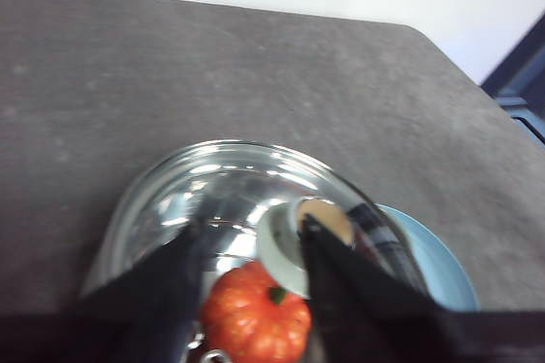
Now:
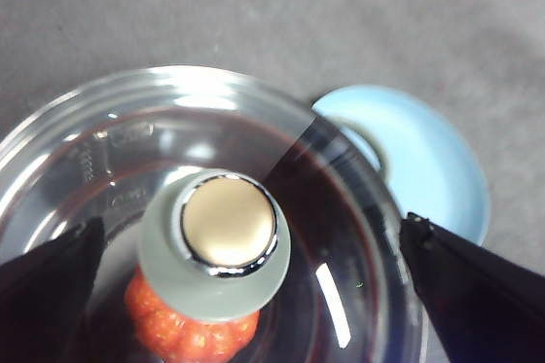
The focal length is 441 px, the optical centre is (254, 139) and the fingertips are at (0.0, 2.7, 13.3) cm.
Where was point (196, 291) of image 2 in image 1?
[293, 265]
